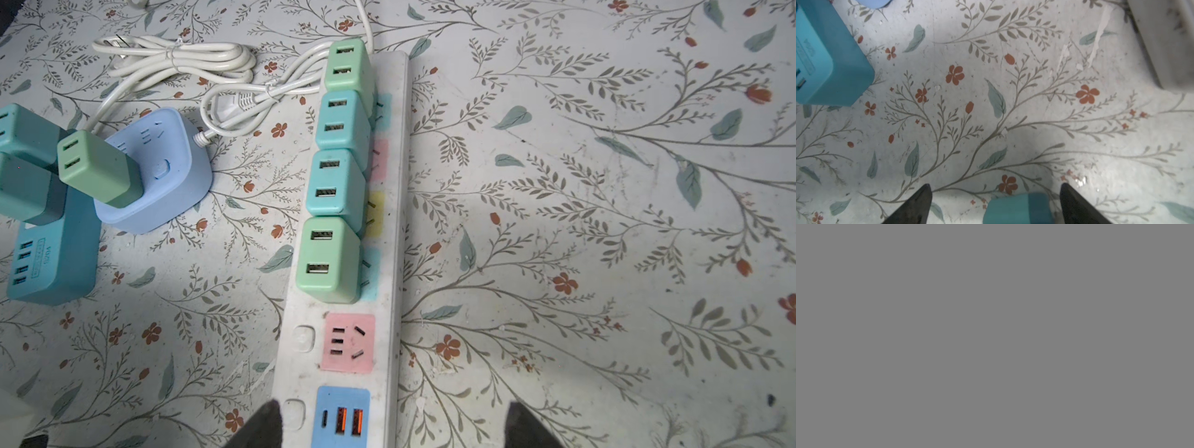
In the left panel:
<question>From the wrist camera view, how far is the teal strip at pixel (53,259) from the fingertips, in inches?</question>
<answer>13.2 inches</answer>
<question>What's the approach-axis offset to the light-blue socket cube at pixel (168,173) from the fingertips, in inches?</question>
<answer>8.2 inches</answer>
<question>Is the gripper going to be short of the white power strip at pixel (393,259) even after moving 3 inches in the direction it points?</question>
<answer>Yes</answer>
